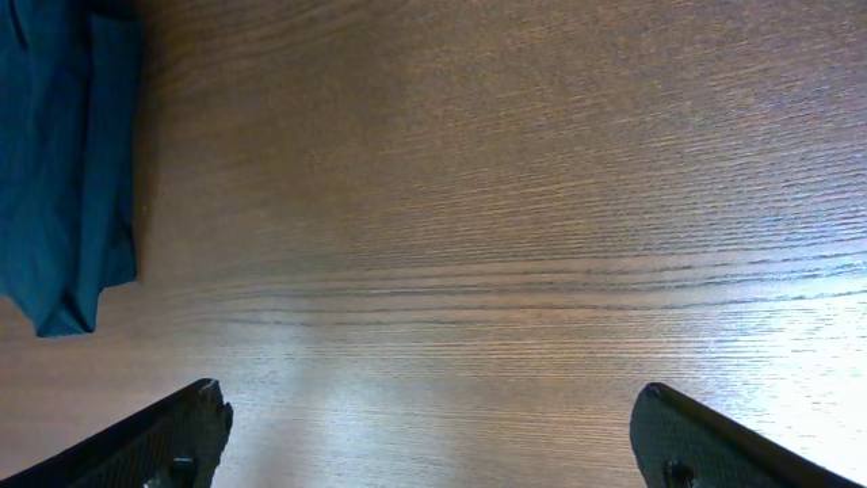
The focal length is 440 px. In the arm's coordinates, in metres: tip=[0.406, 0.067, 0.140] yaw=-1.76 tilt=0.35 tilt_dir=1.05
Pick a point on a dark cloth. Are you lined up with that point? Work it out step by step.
Dark cloth: pixel (71, 41)
Going straight down, the gripper lands at: (526, 225)
Gap right in the picture ≈ -0.264 m
Gap up in the picture ≈ 0.095 m
Picture right, in the arm's axes = (cos(yaw), sin(yaw)) = (cos(-1.76), sin(-1.76)) = (-0.188, -0.982)
Picture up, in the arm's axes = (-sin(yaw), cos(yaw)) = (0.982, -0.188)
Move = gap right · picture right + gap up · picture up = -0.264 · (-0.188, -0.982) + 0.095 · (0.982, -0.188) = (0.143, 0.241) m
Goal = tip + move = (0.406, 0.067) + (0.143, 0.241) = (0.549, 0.308) m
Distance to move = √(0.143² + 0.241²) = 0.280 m
Lined up (within 0.02 m)? 0.280 ≥ 0.02, so no
